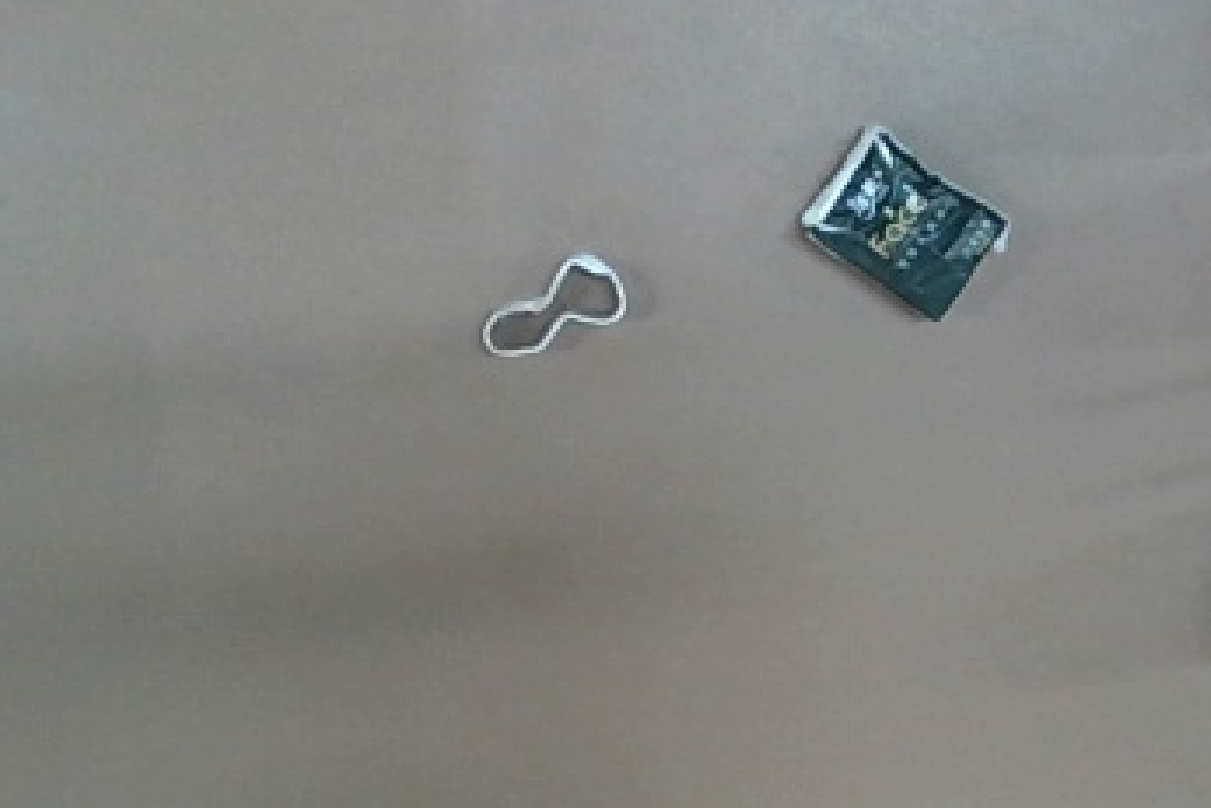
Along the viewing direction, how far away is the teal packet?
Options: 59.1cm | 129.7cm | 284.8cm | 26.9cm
59.1cm

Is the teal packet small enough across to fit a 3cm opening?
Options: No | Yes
No

